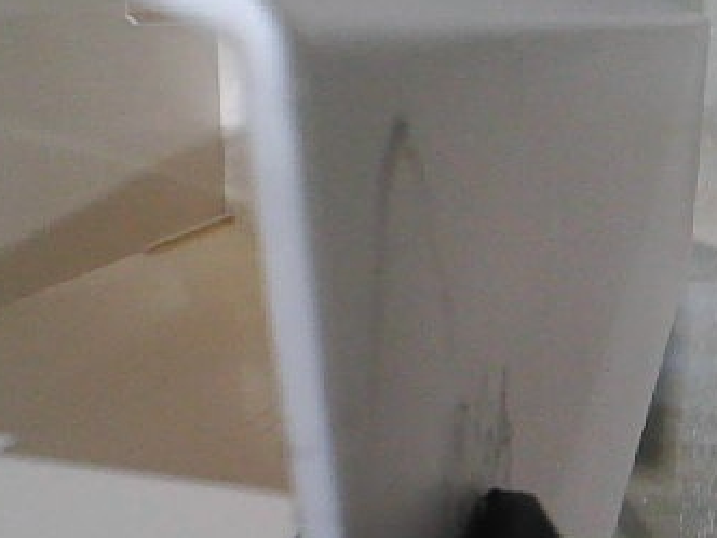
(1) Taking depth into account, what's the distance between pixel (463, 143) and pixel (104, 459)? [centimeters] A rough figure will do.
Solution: About 30 cm.
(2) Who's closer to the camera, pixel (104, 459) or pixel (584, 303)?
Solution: Pixel (584, 303) sits closer.
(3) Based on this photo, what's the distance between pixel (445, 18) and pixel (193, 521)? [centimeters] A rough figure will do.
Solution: Around 26 cm, point to point.
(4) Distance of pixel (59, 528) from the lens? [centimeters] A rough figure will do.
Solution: That's 34 cm.
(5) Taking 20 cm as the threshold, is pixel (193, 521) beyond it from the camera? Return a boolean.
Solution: True
